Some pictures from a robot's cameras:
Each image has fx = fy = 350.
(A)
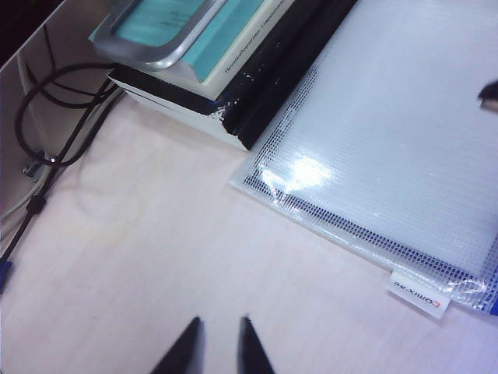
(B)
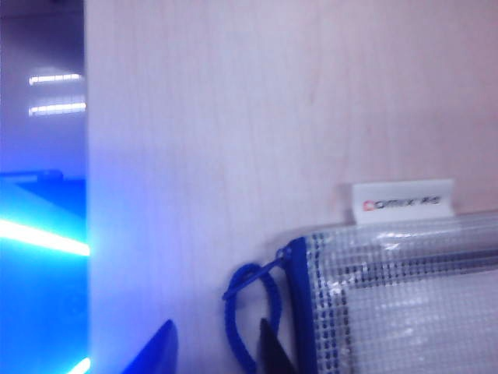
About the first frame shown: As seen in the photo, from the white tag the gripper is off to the left.
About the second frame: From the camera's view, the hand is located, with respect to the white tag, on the left.
